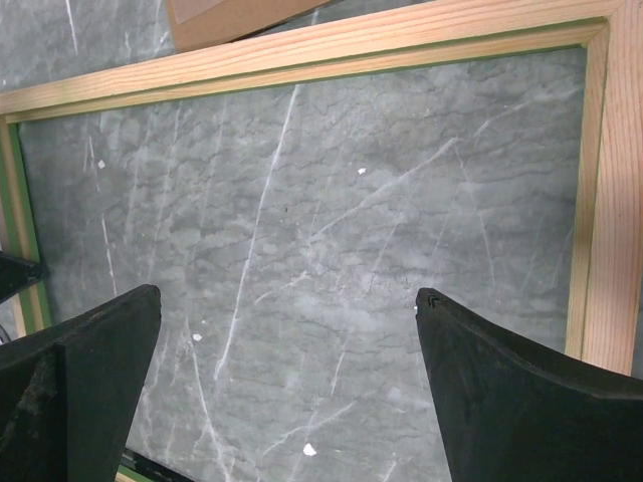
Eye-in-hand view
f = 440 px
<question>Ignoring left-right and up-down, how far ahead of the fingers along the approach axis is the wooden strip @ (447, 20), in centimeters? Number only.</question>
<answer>8.8</answer>
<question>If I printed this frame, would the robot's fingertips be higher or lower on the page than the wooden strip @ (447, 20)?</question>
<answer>lower</answer>
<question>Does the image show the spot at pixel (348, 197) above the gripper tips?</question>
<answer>yes</answer>
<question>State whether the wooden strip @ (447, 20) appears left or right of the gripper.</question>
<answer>right</answer>
